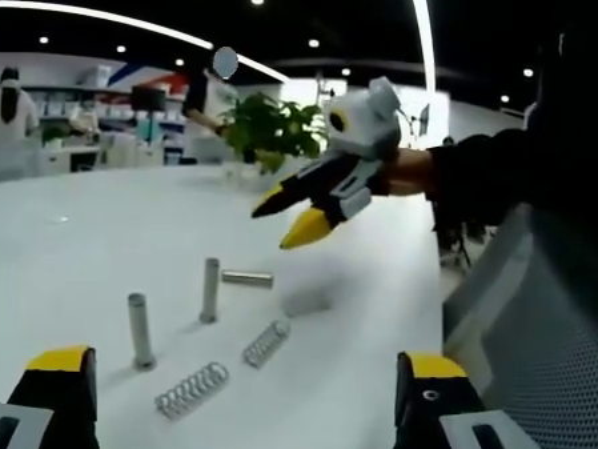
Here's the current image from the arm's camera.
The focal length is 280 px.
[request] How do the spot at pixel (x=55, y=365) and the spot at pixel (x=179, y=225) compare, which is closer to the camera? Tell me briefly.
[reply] The spot at pixel (x=55, y=365), by the look of it.
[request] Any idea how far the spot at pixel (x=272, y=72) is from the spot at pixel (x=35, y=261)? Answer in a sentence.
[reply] The distance is about 550.2 cm.
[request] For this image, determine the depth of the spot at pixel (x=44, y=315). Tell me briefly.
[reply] About 16.1 cm.
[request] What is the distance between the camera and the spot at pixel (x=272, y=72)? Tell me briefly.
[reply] Depth: 485.8 cm.
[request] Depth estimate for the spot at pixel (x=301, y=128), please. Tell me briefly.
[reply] Approximately 85.5 cm.
